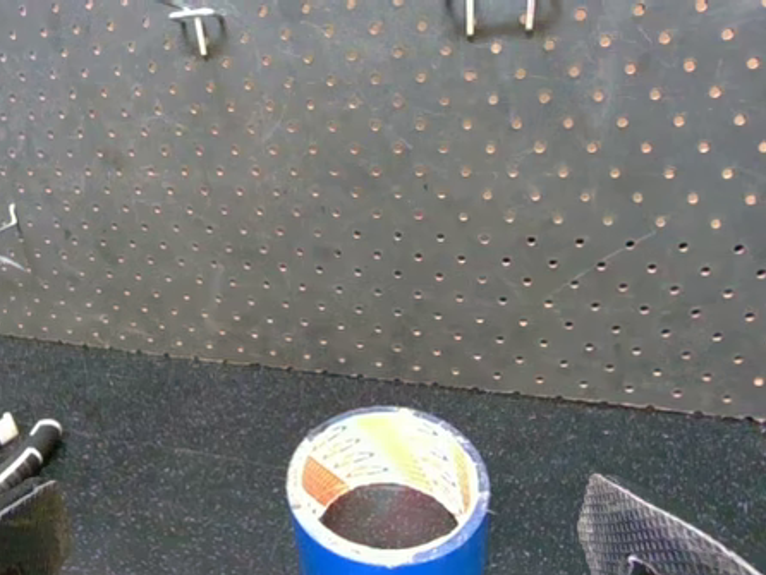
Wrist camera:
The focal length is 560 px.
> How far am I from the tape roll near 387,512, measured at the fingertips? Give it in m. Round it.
About 0.21 meters from the tape roll near 387,512.
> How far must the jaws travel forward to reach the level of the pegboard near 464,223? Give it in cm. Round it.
Still 25 centimeters.
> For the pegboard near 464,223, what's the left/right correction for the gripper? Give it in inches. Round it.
Approximately 3 inches to the right.
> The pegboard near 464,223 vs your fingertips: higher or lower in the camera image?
In the camera image, the pegboard near 464,223 appears higher than the fingertips.
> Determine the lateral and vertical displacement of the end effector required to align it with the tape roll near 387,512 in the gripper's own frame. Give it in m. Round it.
It's 0.03 meters to the right and 0.16 meters down.
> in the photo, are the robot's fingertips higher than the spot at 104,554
Yes.
